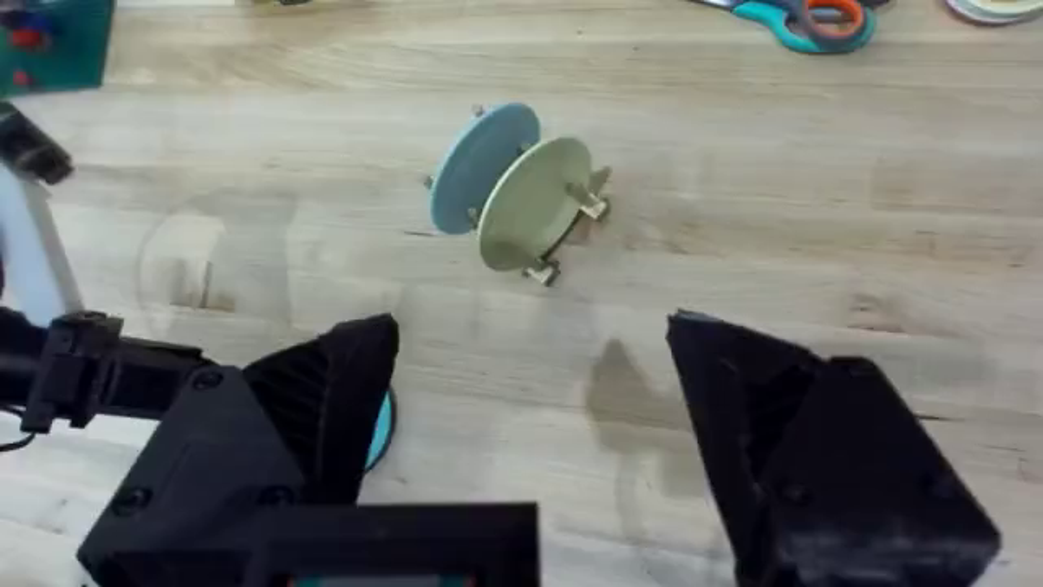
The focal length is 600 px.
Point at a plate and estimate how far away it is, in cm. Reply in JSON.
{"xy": [501, 131], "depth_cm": 41.8}
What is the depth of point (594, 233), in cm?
49.5
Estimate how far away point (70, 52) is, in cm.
66.5
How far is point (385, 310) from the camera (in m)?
0.527
